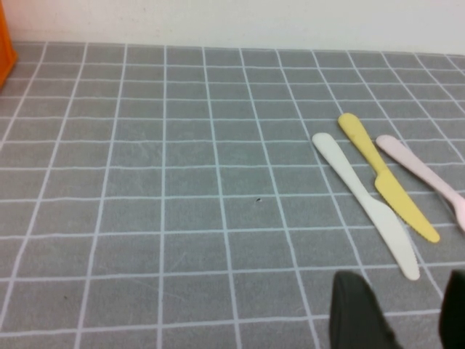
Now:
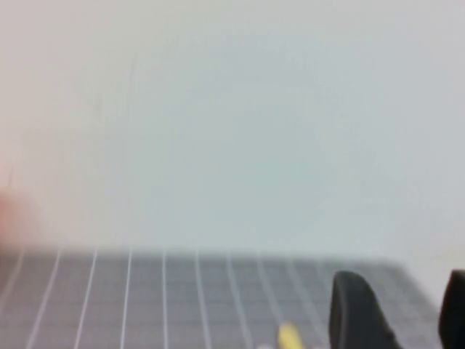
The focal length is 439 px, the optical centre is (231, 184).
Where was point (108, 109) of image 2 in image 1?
out of view
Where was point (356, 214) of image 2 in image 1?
out of view
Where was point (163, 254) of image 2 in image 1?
[202, 50]
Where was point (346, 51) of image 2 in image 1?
out of view
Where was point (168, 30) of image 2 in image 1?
out of view
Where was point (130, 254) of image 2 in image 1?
[165, 49]
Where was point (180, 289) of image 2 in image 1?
[223, 84]
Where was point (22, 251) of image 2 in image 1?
[45, 46]
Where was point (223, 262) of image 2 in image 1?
[271, 58]
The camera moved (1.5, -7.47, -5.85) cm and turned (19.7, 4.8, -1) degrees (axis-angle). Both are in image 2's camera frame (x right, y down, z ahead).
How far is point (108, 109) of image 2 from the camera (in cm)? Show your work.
In image 1: out of view, so can't triangulate
Estimated depth ~ 55.4 cm
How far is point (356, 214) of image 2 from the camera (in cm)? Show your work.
In image 1: out of view, so can't triangulate
Estimated depth ~ 66.2 cm
